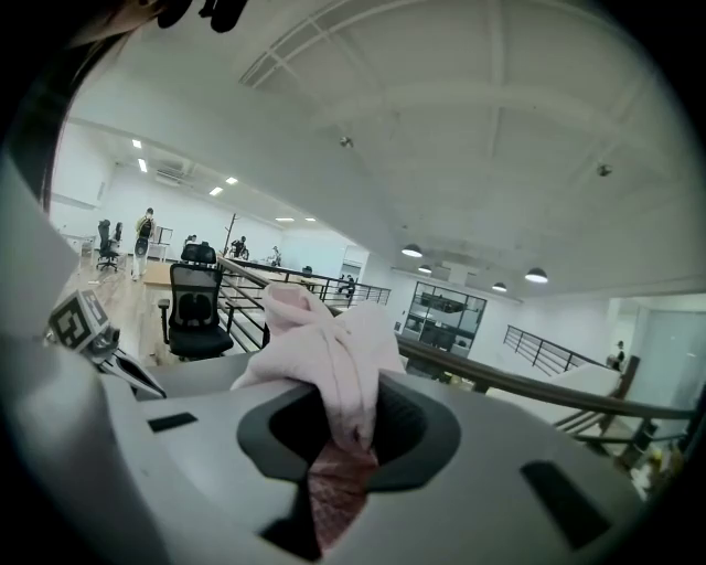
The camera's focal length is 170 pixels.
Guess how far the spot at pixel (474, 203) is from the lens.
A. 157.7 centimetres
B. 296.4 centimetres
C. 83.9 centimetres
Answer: B
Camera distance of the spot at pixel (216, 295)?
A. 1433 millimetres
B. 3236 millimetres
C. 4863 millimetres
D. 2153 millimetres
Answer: A
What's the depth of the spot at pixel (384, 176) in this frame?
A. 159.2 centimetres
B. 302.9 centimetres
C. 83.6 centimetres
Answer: B
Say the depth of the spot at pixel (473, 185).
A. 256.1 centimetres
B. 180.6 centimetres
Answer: A
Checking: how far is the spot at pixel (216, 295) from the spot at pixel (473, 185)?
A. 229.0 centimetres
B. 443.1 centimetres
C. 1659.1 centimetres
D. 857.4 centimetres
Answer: B
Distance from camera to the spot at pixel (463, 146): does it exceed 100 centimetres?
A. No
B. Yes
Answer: B
